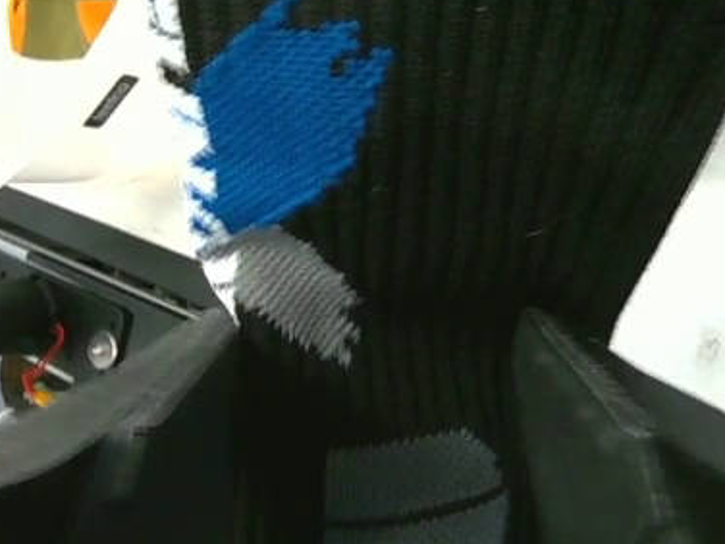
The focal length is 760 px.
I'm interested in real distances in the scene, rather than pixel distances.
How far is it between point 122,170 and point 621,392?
521 millimetres

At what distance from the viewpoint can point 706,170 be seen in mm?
391

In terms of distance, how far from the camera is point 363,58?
0.364 ft

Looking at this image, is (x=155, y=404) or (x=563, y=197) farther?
(x=563, y=197)

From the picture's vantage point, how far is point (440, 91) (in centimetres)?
11.3

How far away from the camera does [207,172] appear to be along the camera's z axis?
11.9 centimetres

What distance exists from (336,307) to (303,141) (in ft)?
0.100

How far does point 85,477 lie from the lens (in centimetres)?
7.3

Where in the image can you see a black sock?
[540,49]

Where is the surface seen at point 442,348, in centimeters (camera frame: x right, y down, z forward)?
(1.5, 1.4, 13.9)

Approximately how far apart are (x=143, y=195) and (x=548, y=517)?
1.730 feet

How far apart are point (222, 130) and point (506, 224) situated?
4.9cm

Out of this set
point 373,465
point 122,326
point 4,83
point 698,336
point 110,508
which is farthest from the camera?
point 4,83

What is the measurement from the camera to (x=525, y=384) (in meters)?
0.138

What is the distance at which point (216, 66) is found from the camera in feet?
0.366

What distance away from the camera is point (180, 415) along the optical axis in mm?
102

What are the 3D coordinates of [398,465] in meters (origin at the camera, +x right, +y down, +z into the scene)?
(0.007, 0.036, 0.143)

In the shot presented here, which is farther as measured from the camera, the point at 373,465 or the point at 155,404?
the point at 373,465
